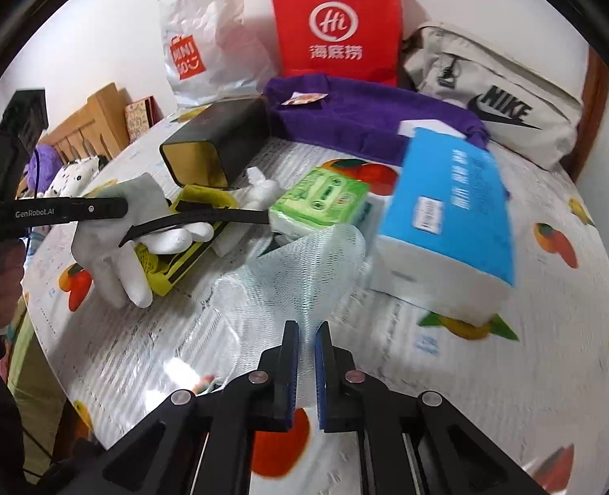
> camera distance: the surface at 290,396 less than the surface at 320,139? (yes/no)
yes
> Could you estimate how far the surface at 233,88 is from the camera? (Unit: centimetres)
roughly 40.9cm
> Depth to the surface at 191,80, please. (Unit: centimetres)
roughly 38.6cm
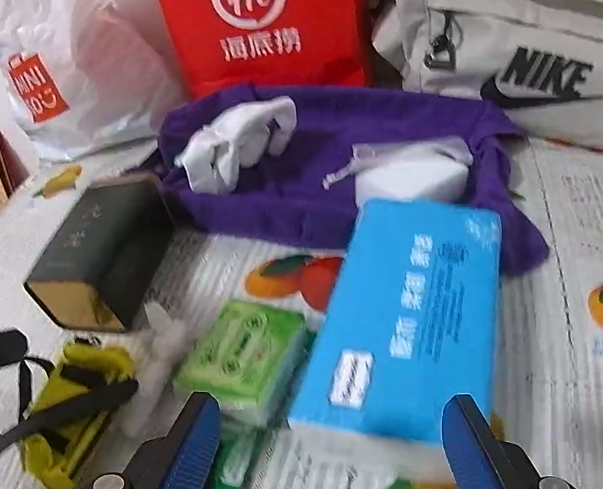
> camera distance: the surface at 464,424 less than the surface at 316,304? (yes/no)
yes
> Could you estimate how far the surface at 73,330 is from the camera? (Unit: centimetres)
roughly 31.5cm
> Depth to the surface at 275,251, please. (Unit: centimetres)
roughly 33.5cm
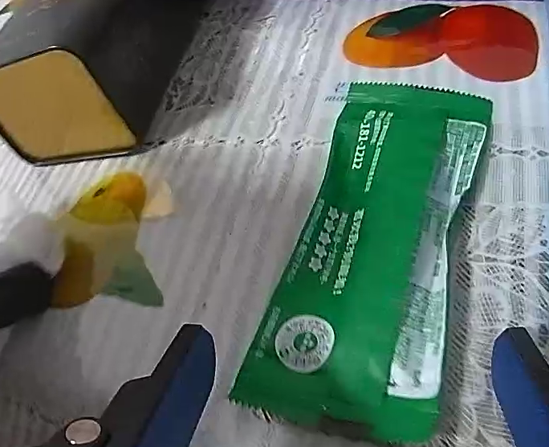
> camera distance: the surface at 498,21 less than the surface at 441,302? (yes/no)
no
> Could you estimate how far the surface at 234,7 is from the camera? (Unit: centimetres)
roughly 25.0cm
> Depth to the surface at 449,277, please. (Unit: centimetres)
roughly 13.3cm
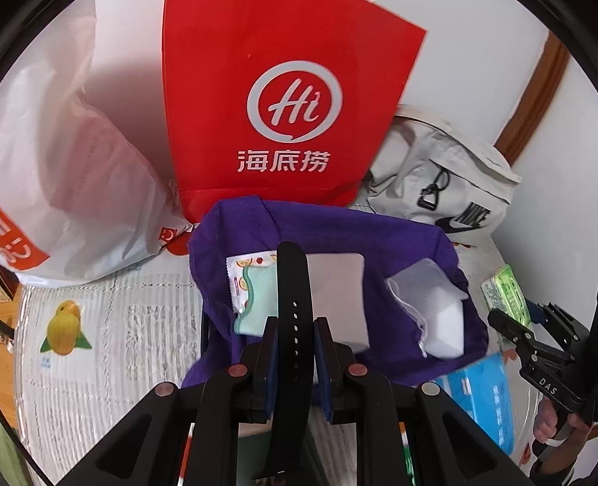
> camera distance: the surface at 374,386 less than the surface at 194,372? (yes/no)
yes
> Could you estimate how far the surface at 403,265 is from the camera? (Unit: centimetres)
roughly 30.5cm
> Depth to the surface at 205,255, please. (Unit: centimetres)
roughly 20.8cm
